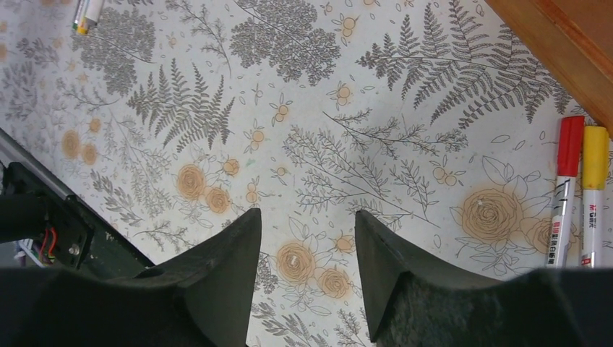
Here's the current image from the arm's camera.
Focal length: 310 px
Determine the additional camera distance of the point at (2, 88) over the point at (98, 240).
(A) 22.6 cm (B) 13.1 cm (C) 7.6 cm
(C)

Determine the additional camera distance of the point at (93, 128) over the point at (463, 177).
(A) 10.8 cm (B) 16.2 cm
(B)

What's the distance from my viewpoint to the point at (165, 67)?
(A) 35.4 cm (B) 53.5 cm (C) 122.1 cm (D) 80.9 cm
(A)

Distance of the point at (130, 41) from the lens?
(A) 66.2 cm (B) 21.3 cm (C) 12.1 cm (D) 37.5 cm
(D)

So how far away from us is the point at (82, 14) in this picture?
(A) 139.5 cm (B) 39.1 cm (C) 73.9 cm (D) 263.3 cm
(B)

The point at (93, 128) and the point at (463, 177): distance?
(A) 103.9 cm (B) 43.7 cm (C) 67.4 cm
(B)

